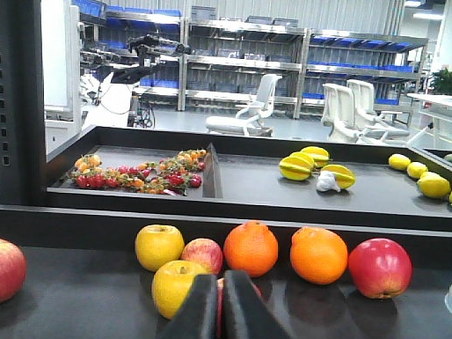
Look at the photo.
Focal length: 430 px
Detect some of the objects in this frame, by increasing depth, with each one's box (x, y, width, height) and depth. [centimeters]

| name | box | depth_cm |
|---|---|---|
| yellow apple | [151, 260, 57, 60] | 57.9 |
| red apple | [348, 239, 64, 59] | 65.9 |
| red apple | [180, 238, 43, 37] | 68.1 |
| orange fruit | [290, 226, 58, 58] | 68.9 |
| yellow apple | [135, 225, 50, 46] | 69.4 |
| orange fruit | [223, 220, 55, 57] | 69.9 |
| yellow lemon | [417, 176, 34, 22] | 120.8 |
| yellow lemon | [406, 162, 22, 18] | 138.7 |
| yellow lemon | [388, 153, 23, 18] | 147.4 |

